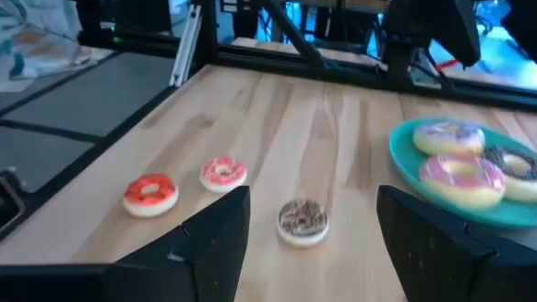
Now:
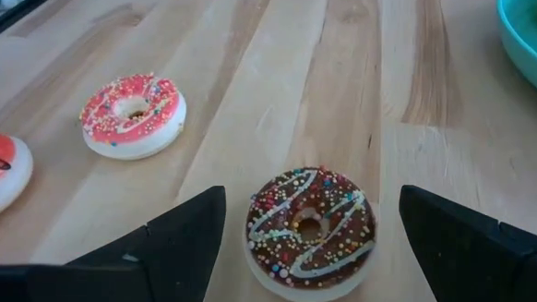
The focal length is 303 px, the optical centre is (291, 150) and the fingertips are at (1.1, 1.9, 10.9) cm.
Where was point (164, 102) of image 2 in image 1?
[239, 169]
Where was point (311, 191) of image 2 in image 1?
[304, 207]
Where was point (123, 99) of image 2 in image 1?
[219, 166]
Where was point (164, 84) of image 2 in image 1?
[238, 161]
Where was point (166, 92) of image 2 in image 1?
[239, 165]
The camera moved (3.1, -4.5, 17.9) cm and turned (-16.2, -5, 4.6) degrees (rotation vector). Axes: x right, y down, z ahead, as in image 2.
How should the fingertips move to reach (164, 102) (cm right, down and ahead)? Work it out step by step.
Same point in image 1: (239, 169)
Lens distortion: small
With the camera's turn undone = (239, 169) rotated by (16.2, 5, -4.6) degrees = (263, 86)
Shift in x = 263 - 164 = 99 px
Pixels from centre = 263 - 291 = -28 px
Depth = (focal length * move right - pixels from centre * move ahead) / shift = (303 * 3.1 - (-28) * 17.9) / 99 = (939.3 - (-501.2)) / 99 = 1440.5 / 99 = 14.6 cm
Right of the camera = (x - centre x) * depth / focal length = (164 - 291) * 14.6 / 303 = -6.1 cm
Down from the camera = (y - centre y) * depth / focal length = (102 - 150) * 14.6 / 303 = -2.3 cm
Offset = (right, down, depth) - fingertips = (-6.1, -2.3, 14.6) - (1.1, 1.9, 10.9) = (-7.2, -4.2, 3.7) cm
Between the fingers? no
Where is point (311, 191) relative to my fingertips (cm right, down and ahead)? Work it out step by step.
Same point in image 1: (304, 207)
Lens distortion: small
With the camera's turn undone = (304, 207) rotated by (16.2, 5, -4.6) degrees = (332, 118)
Shift in y = 118 - 191 = -73 px
Pixels from centre = 118 - 150 = -32 px
Depth = (focal length * move down - pixels from centre * move ahead) / shift = (303 * (-4.5) - (-32) * 17.9) / (-73) = (-1363.5 - (-572.8)) / (-73) = -790.7 / (-73) = 10.8 cm
Right of the camera = (x - centre x) * depth / focal length = (311 - 291) * 10.8 / 303 = 0.7 cm
Down from the camera = (y - centre y) * depth / focal length = (191 - 150) * 10.8 / 303 = 1.5 cm
Offset = (right, down, depth) - fingertips = (0.7, 1.5, 10.8) - (1.1, 1.9, 10.9) = (-0.4, -0.4, -0.1) cm
Between the fingers? yes
